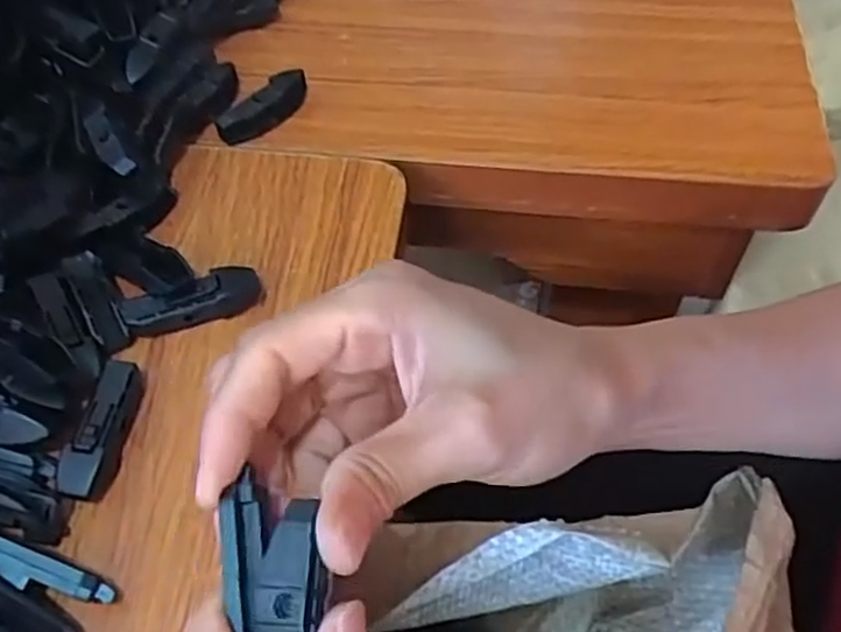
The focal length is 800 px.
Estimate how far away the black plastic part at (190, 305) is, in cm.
32.9
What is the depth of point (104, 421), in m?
0.290
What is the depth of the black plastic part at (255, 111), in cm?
40.3
